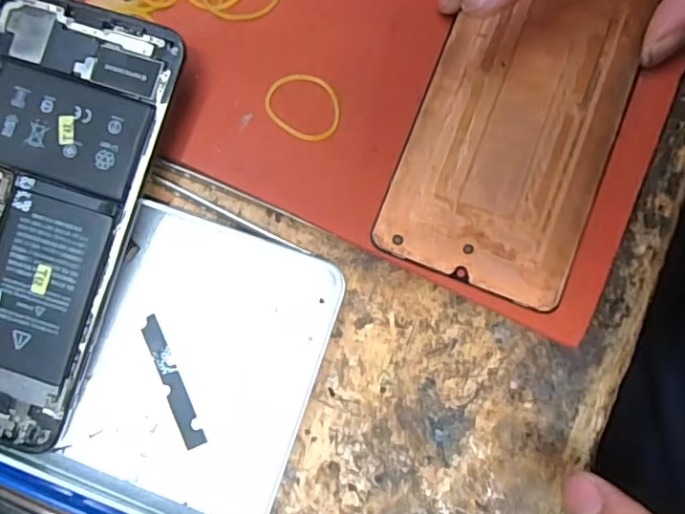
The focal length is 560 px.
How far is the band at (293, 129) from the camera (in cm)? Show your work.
Edges: (264, 108), (340, 108)
Physical size: about 2.9 cm
Apparent size = 340 - 264 = 76 px
Distance from the camera = focal length * physical size / apparent size = 560 * 2.9 / 76 = 21.4 cm
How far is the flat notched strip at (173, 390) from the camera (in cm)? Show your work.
Edges: (146, 317), (198, 446)
Physical size: about 5.0 cm
Apparent size = sqrt((198 - 146)^2 + (446 - 317)^2) = 139 px
Distance from the camera = focal length * physical size / apparent size = 560 * 5.0 / 139 = 20.1 cm
